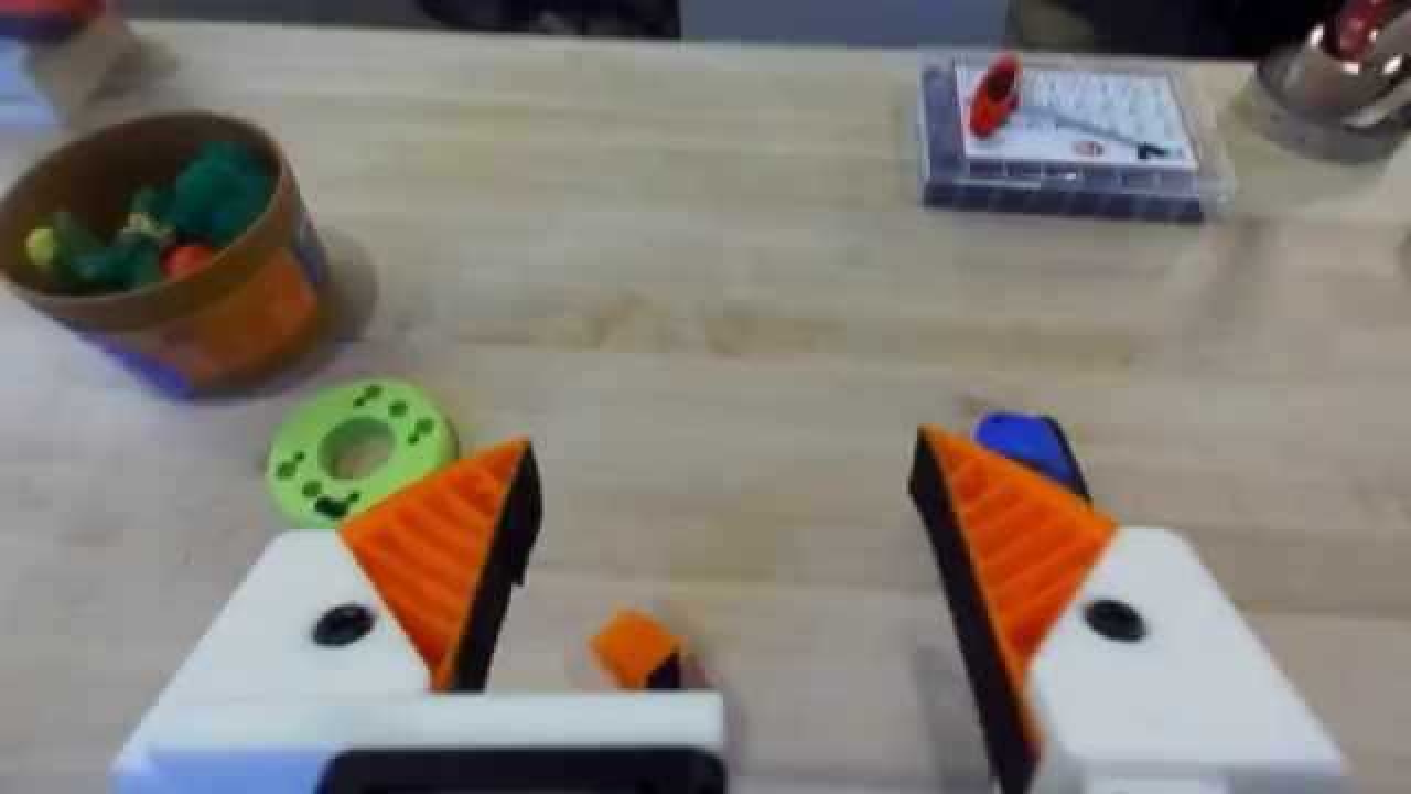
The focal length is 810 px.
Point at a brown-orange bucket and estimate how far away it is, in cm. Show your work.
Position in the image: (212, 329)
Opposite edges: (109, 126), (215, 392)
Size in pixels = √((215 - 109)² + (392 - 126)²) = 286 px
Real size ≈ 15.3 cm
Depth = focal length × real size / size in pixels = 810 × 15.3 / 286 = 43.3 cm
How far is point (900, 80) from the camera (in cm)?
61.0
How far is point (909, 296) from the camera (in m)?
0.492
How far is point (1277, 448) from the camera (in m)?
0.434
